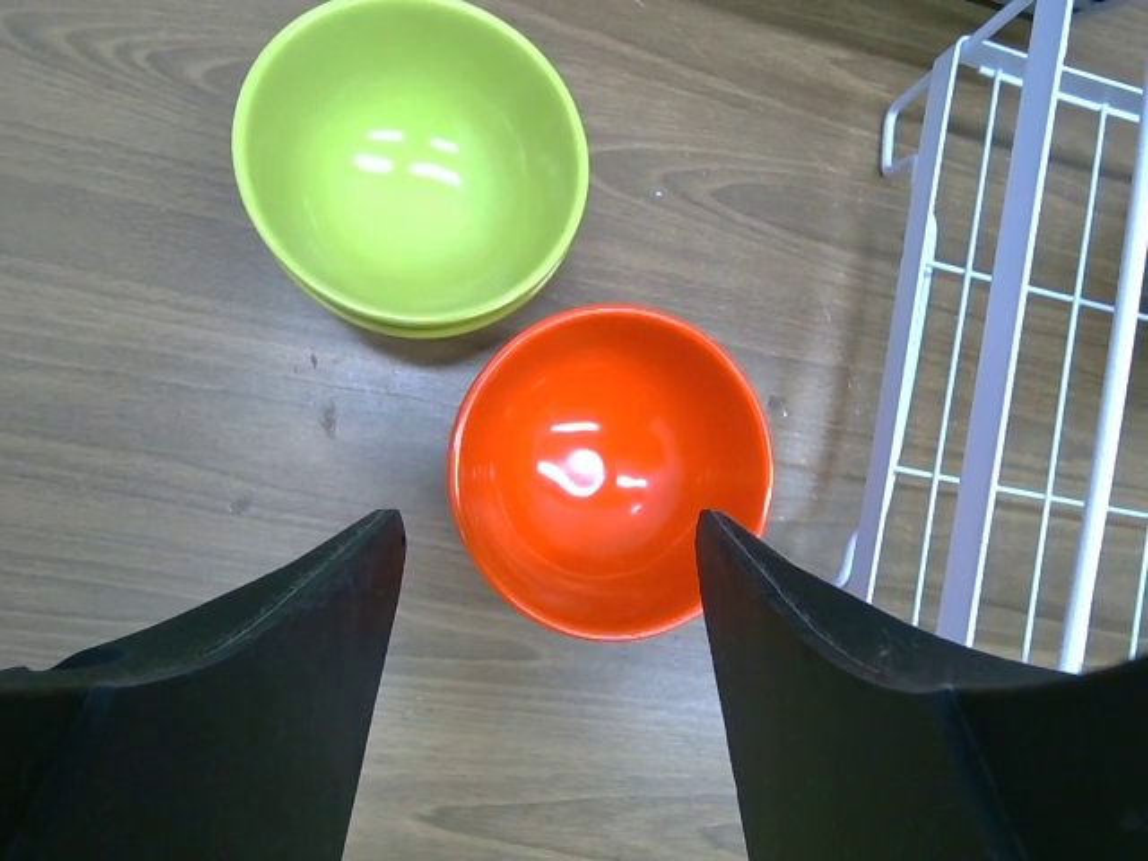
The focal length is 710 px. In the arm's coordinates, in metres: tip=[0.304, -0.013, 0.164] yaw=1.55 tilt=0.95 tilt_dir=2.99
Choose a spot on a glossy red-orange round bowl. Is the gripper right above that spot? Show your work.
Glossy red-orange round bowl: pixel (612, 422)
Spot straight below the gripper: (507, 508)
Error right in the picture ≈ 0.040 m
Error up in the picture ≈ 0.032 m
Picture right, in the arm's axes = (cos(yaw), sin(yaw)) = (cos(1.55), sin(1.55)) = (0.021, 1.000)
Picture up, in the arm's axes = (-sin(yaw), cos(yaw)) = (-1.000, 0.021)
Move = error right × picture right + error up × picture up = 0.040 × (0.021, 1.000) + 0.032 × (-1.000, 0.021) = (-0.031, 0.041) m
New position = tip + move = (0.304, -0.013) + (-0.031, 0.041) = (0.273, 0.028) m
Distance to move = √((-0.031)² + 0.041²) = 0.051 m
Lined up (within 0.02 m)? 0.051 ≥ 0.02, so no
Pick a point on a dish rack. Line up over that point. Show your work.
Dish rack: pixel (1050, 506)
Spot straight below the gripper: (507, 508)
Error right in the picture ≈ 0.267 m
Error up in the picture ≈ -0.002 m
Picture right, in the arm's axes = (cos(yaw), sin(yaw)) = (cos(1.55), sin(1.55)) = (0.021, 1.000)
Picture up, in the arm's axes = (-sin(yaw), cos(yaw)) = (-1.000, 0.021)
Move = error right × picture right + error up × picture up = 0.267 × (0.021, 1.000) + (-0.002) × (-1.000, 0.021) = (0.008, 0.267) m
New position = tip + move = (0.304, -0.013) + (0.008, 0.267) = (0.312, 0.254) m
Distance to move = √(0.008² + 0.267²) = 0.267 m
Lined up before moving (within 0.02 m)? 0.267 ≥ 0.02, so no
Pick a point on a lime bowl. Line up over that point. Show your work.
Lime bowl: pixel (413, 153)
Spot straight below the gripper: (507, 508)
Error right in the picture ≈ -0.036 m
Error up in the picture ≈ 0.129 m
Picture right, in the arm's axes = (cos(yaw), sin(yaw)) = (cos(1.55), sin(1.55)) = (0.021, 1.000)
Picture up, in the arm's axes = (-sin(yaw), cos(yaw)) = (-1.000, 0.021)
Move = error right × picture right + error up × picture up = -0.036 × (0.021, 1.000) + 0.129 × (-1.000, 0.021) = (-0.130, -0.033) m
New position = tip + move = (0.304, -0.013) + (-0.130, -0.033) = (0.174, -0.046) m
Distance to move = √((-0.130)² + (-0.033)²) = 0.134 m
Lined up before moving (within 0.02 m)? 0.134 ≥ 0.02, so no
